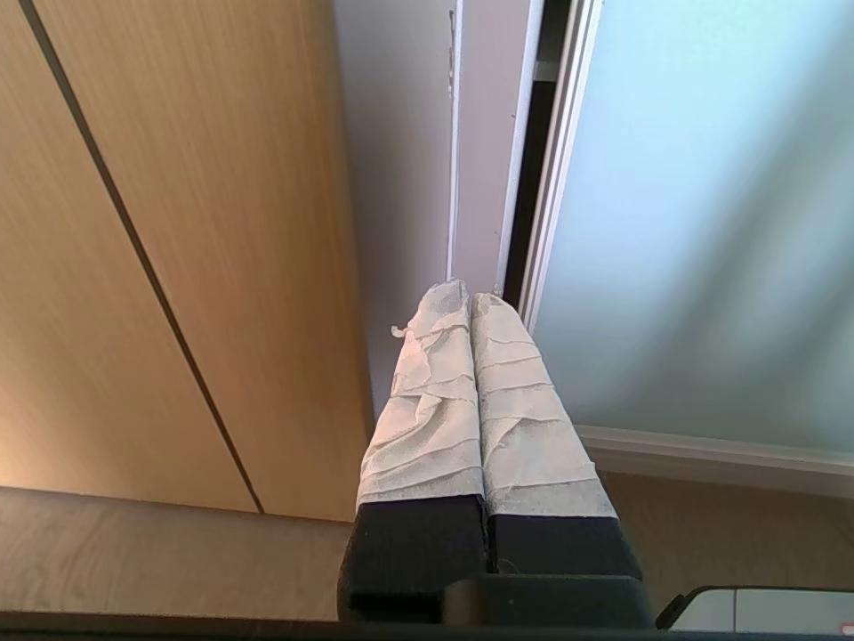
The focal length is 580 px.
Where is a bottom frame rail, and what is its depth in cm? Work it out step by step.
Position in the image: (771, 458)
Endpoints: (774, 491), (779, 448)
Size in the image = sqrt((779 - 774)**2 + (491 - 448)**2) = 43 px
True size ~ 6.0 cm
Distance from the camera = focal length * true size / size in the image = 580 * 6.0 / 43 = 80.9 cm
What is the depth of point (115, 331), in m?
0.509
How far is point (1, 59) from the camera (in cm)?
33.1
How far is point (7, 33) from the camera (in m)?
0.319
